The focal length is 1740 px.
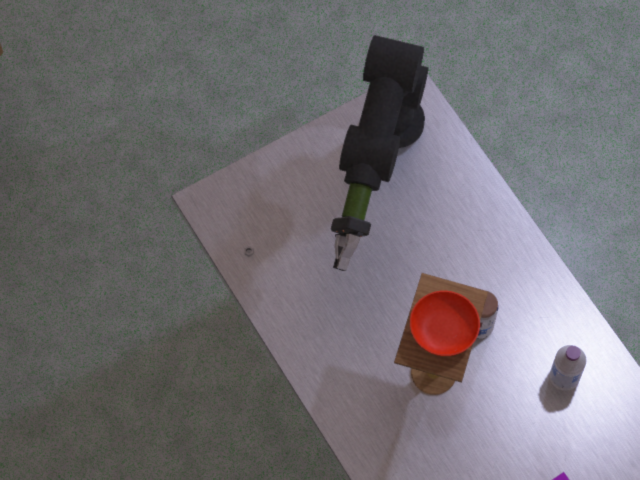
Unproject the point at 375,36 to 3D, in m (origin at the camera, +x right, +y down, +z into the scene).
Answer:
(0.114, -0.419, 3.582)

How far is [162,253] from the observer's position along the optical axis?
181.48 inches

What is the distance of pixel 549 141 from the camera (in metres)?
4.747

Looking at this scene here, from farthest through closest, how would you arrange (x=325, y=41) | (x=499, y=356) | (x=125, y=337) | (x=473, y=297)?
1. (x=325, y=41)
2. (x=125, y=337)
3. (x=499, y=356)
4. (x=473, y=297)

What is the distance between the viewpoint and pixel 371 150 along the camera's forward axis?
3563mm

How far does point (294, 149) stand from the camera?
3978mm

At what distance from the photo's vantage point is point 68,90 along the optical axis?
15.803 ft

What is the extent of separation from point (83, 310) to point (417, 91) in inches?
48.66

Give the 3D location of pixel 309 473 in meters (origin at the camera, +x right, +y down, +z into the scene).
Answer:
(-0.026, 0.586, 4.357)

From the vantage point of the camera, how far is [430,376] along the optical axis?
146.94 inches

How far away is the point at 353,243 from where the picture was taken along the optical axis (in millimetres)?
3551

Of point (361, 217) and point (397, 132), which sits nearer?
point (361, 217)

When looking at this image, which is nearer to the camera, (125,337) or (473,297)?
(473,297)

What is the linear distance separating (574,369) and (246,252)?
77.0 centimetres

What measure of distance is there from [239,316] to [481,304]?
3.770 feet

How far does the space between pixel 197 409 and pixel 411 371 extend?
86.5 centimetres

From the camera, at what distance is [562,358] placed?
3.638 metres
